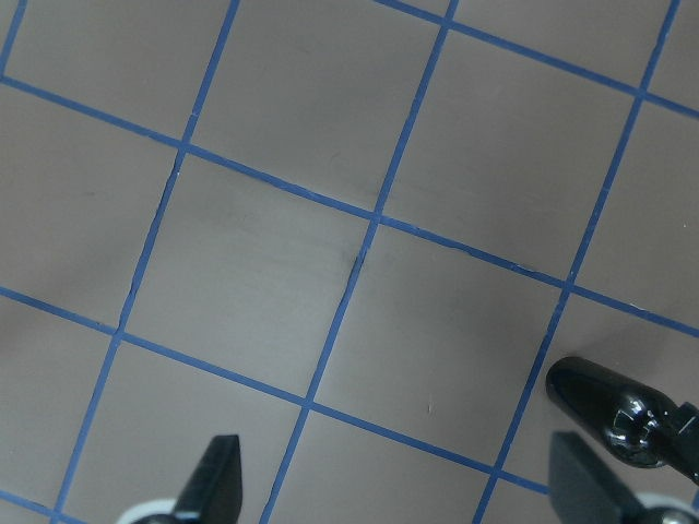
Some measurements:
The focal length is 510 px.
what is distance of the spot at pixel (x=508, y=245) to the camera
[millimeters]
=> 595
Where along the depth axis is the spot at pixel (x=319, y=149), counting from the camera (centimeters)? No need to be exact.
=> 59
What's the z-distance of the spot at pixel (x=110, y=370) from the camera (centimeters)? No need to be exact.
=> 61
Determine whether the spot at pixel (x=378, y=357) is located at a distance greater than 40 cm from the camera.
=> yes
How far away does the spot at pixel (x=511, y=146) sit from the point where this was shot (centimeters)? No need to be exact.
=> 59
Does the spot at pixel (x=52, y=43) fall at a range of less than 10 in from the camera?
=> no
